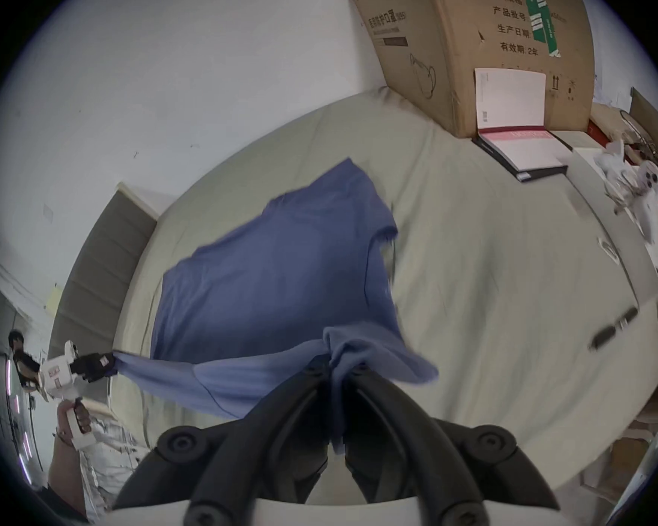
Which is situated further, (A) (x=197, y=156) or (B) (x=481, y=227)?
(A) (x=197, y=156)

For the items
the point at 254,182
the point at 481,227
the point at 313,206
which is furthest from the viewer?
the point at 254,182

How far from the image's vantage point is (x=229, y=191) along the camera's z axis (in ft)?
2.093

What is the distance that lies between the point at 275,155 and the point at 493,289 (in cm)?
68.4

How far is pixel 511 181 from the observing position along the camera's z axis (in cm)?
25.1

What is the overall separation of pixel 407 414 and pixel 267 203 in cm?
49.2

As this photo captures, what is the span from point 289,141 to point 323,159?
0.266 metres

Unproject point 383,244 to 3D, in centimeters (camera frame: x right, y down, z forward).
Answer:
(7.7, -2.7, 29.2)

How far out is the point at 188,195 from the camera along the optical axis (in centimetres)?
92.5

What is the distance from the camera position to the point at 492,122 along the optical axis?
11.76 inches

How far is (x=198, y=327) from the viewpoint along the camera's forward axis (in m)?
0.360

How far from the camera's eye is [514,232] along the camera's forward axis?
21.6 cm

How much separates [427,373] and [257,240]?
1.215 feet

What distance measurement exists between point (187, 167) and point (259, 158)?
0.577 metres

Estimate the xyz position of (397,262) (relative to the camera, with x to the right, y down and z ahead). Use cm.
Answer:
(8.9, -0.1, 26.9)

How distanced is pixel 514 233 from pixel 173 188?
4.819ft

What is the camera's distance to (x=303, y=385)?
0.246 feet

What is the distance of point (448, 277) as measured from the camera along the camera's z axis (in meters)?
0.231

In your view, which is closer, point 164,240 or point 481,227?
point 481,227

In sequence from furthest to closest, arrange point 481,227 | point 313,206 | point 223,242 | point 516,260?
point 223,242
point 313,206
point 481,227
point 516,260

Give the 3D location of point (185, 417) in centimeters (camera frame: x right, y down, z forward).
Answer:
(-27.6, 29.0, 27.0)

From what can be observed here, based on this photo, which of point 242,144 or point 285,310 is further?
point 242,144

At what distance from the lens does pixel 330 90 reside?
717 mm
